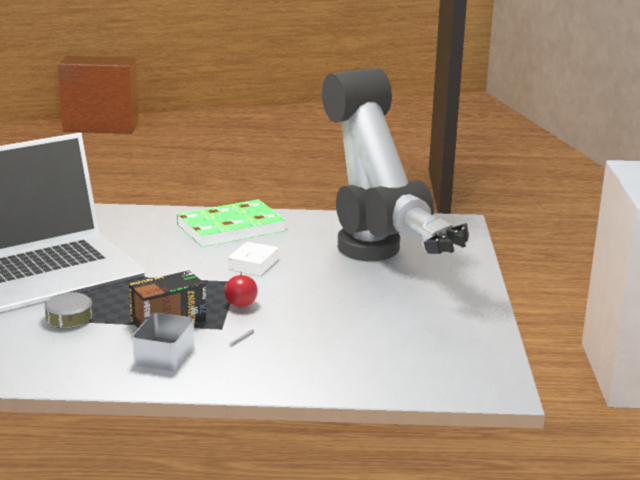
Prompt: How far apart are the can near x=68, y=310 and the point at x=582, y=100 in real space, point to point?
Response: around 3.55 m

Prompt: 5 m — is the laptop near x=52, y=225 closer than that to the camera?
Response: yes

Prompt: I'm wondering how far the box near x=168, y=297 is from the book near x=230, y=223.
Response: around 0.46 m

